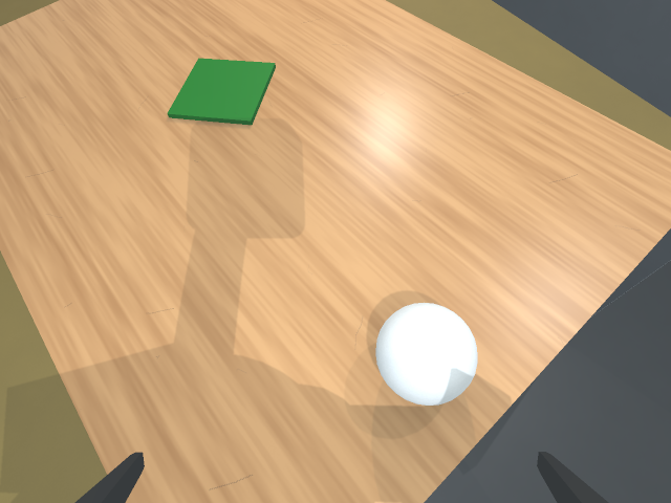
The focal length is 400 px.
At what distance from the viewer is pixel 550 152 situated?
0.913 feet

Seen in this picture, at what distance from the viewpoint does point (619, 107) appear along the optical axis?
29.5cm

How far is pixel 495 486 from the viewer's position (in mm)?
819

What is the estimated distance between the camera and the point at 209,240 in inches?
10.31

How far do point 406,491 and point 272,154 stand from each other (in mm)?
230

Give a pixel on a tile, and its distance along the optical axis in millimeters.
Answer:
(222,91), 329 millimeters

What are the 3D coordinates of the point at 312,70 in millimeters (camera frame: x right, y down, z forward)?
(-19, -155, 341)

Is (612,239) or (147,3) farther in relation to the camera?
(147,3)

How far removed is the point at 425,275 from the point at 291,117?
16.7 centimetres

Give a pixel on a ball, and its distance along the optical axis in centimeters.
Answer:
(427, 353), 16.9 centimeters

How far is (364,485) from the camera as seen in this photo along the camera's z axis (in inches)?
7.36

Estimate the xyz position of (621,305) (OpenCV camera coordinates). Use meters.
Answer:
(0.712, 0.135, 0.988)

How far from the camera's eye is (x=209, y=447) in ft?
0.655

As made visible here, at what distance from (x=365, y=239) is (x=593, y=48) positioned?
21.23 inches

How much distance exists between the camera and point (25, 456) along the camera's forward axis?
0.204m

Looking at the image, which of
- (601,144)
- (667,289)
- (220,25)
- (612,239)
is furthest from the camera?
(667,289)

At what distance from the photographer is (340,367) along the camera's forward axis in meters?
0.215

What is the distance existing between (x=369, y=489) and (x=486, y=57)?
0.332 meters

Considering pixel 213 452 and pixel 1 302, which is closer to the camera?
pixel 213 452
